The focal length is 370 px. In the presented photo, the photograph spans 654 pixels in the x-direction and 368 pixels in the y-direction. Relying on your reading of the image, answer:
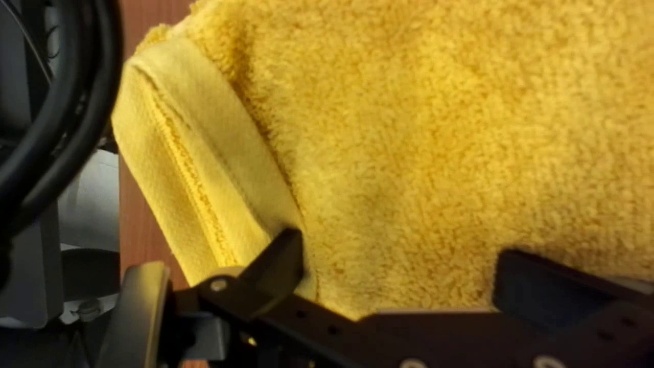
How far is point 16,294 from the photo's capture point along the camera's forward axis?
29.5 cm

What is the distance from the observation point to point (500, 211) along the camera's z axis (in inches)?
4.70

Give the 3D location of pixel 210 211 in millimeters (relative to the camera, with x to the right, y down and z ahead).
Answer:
(-44, 10, 140)

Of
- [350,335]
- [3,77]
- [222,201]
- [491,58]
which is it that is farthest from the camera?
[3,77]

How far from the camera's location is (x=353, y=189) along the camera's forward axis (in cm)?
12.6

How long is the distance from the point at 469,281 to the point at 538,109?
2.37 inches

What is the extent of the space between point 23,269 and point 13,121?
114 millimetres

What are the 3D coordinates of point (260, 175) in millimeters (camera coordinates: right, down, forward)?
(-24, -4, 130)

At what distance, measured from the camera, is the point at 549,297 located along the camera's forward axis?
11.0 cm

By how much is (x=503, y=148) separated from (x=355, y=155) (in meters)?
0.05

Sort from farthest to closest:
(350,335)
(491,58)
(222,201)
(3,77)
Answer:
1. (3,77)
2. (222,201)
3. (491,58)
4. (350,335)

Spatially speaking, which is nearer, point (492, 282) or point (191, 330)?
point (191, 330)

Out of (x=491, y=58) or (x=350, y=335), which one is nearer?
(x=350, y=335)

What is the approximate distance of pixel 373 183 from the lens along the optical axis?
4.89 inches

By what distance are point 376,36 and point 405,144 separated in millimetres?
35

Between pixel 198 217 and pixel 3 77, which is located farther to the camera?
pixel 3 77

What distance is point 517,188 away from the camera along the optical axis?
11.6 cm

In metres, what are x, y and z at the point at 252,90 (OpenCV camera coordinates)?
(-0.026, -0.033, 0.128)

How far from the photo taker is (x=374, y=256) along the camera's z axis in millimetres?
132

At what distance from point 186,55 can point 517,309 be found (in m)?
0.13

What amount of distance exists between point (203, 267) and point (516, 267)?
4.40 inches

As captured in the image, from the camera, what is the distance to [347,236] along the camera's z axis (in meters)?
0.13

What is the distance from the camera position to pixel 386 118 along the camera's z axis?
120 mm
